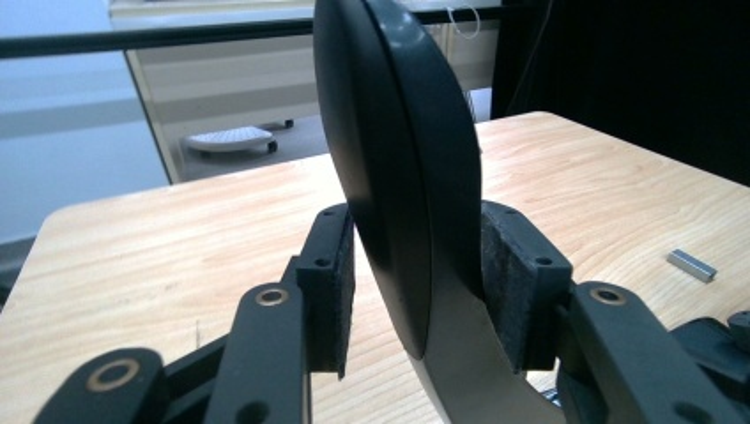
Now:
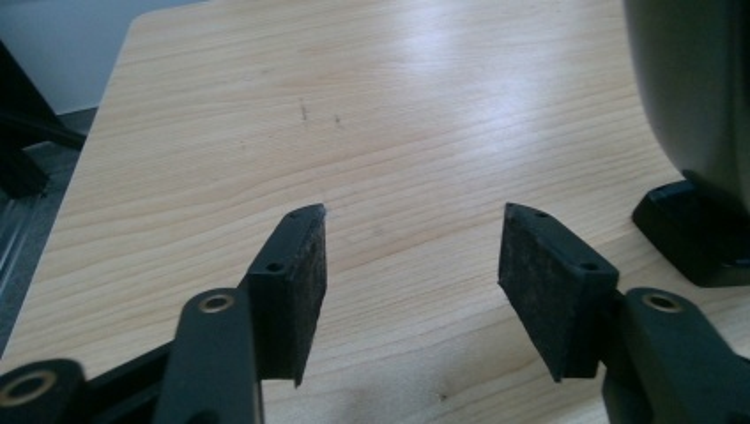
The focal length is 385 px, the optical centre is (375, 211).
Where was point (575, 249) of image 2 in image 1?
on the gripper
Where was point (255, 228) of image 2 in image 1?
out of view
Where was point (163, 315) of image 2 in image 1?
out of view
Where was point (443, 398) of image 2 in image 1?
out of view
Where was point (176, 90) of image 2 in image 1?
[77, 313]
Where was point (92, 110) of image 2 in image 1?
out of view
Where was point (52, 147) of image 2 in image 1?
out of view
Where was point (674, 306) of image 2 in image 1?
on the gripper
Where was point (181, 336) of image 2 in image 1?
on the gripper
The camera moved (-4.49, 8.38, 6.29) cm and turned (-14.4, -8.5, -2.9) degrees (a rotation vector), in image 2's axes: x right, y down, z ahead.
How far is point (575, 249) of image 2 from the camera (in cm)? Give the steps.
Match in image 1: it moves with the camera, so can't triangulate
Depth by eye ≈ 8.0 cm
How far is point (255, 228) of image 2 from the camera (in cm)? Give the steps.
Match in image 1: out of view, so can't triangulate
Depth by eye ≈ 19.8 cm
